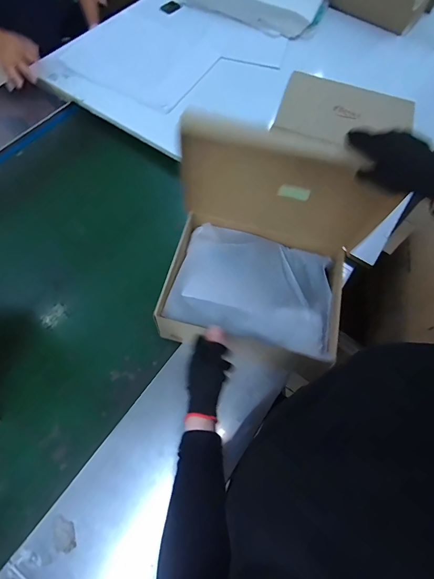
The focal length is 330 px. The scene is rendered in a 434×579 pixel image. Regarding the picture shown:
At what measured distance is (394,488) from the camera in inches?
12.43

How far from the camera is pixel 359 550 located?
0.974 feet

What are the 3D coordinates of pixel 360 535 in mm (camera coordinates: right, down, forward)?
(133, 229, 303)

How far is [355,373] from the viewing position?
1.155ft

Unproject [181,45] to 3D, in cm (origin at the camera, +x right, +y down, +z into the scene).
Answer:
(-13.8, -93.5, 125.1)

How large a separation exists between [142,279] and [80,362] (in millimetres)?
348

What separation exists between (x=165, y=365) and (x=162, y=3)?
1406 mm

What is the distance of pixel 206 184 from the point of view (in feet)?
2.06

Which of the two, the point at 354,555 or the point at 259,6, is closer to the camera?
the point at 354,555

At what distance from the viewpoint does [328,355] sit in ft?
1.95

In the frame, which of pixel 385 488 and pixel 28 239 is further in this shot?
pixel 28 239

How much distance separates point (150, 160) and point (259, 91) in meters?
0.57

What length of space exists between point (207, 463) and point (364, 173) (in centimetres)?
44.3

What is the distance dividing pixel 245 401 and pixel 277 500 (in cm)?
35.2

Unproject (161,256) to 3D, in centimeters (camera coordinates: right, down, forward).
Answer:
(-16.9, -10.2, 99.3)

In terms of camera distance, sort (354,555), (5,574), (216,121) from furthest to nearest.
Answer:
(5,574) → (216,121) → (354,555)

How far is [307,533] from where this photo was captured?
30.4 cm

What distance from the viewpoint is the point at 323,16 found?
4.248 ft

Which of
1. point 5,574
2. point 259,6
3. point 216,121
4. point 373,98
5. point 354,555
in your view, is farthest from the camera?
point 259,6

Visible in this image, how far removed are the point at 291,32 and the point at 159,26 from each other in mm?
502

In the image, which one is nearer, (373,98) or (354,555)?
(354,555)

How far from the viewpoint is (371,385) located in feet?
1.14

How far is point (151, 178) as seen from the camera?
37.96 inches
